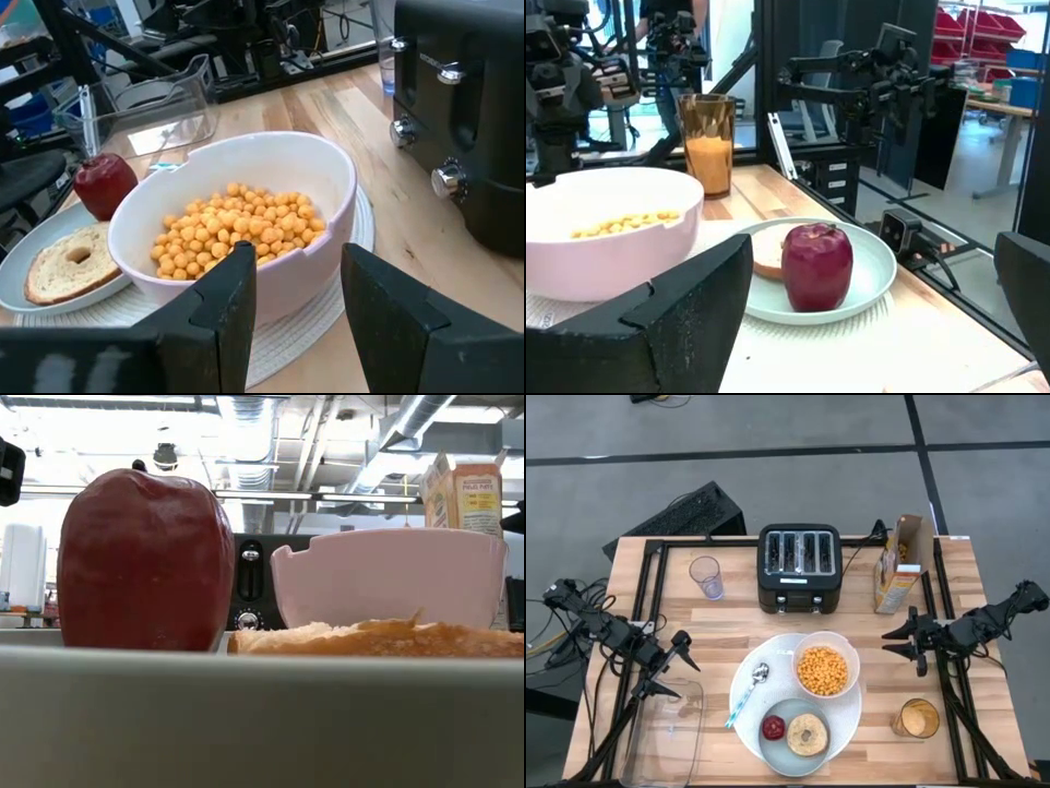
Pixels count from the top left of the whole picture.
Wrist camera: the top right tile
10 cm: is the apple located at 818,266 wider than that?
no
